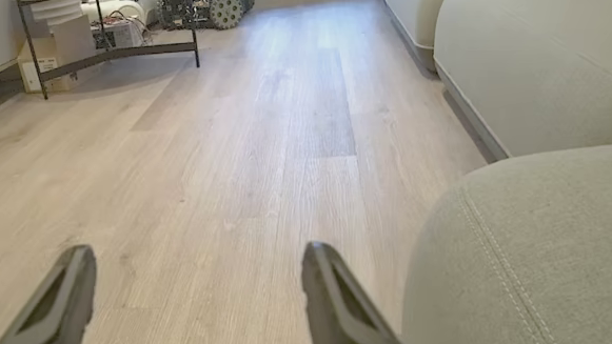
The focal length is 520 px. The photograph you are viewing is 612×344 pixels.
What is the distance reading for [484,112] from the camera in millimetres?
1228

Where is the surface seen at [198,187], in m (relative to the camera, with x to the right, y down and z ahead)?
(-0.270, 0.042, 1.303)

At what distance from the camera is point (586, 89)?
810 millimetres

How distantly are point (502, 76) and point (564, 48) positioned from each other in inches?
7.58

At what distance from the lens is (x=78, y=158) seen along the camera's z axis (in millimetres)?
1531

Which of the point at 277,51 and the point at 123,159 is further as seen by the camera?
the point at 277,51

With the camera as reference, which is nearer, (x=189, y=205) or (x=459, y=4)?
(x=189, y=205)

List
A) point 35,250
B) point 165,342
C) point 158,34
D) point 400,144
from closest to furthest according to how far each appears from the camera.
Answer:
point 165,342 → point 35,250 → point 400,144 → point 158,34

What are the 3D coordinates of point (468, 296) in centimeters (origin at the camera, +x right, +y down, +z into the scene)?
(11.5, 9.1, 41.5)

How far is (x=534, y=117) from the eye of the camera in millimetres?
948

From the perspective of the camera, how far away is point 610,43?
2.813 feet

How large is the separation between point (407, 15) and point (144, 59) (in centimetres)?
131.4

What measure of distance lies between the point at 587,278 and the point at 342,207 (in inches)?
31.89

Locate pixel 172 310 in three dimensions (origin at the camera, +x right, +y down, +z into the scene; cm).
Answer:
(-22.9, 24.3, 88.1)

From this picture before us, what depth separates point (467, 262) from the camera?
1.447 feet

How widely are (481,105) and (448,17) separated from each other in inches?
17.10

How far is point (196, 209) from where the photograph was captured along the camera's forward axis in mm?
1200

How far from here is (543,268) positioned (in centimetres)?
38.9

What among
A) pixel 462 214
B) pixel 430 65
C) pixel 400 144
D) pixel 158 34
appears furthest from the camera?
pixel 158 34

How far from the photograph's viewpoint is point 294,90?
1.928 metres

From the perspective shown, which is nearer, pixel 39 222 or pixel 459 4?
pixel 39 222

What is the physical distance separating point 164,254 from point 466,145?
2.620 ft

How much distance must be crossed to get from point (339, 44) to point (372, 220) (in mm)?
1513
